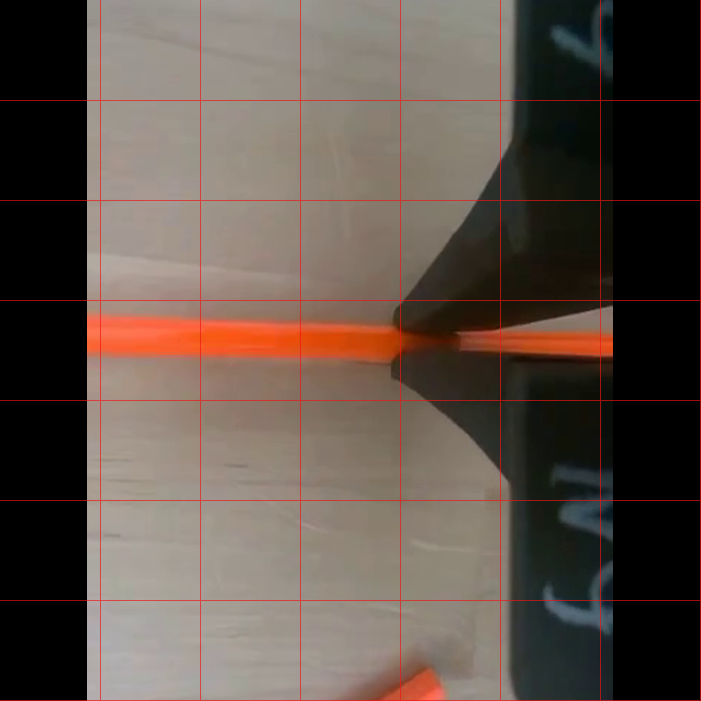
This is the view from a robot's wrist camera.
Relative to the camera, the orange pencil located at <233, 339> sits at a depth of 10.0 cm.
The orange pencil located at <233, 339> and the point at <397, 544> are 5.9 cm apart.
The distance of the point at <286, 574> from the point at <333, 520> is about 1.5 cm.
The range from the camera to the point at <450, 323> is 9.2 cm.
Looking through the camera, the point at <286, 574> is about 10.0 cm away.
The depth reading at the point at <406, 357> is 9.9 cm.
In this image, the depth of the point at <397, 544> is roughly 10.6 cm.
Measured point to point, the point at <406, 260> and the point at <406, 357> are 2.6 cm apart.
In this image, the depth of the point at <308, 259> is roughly 10.8 cm.
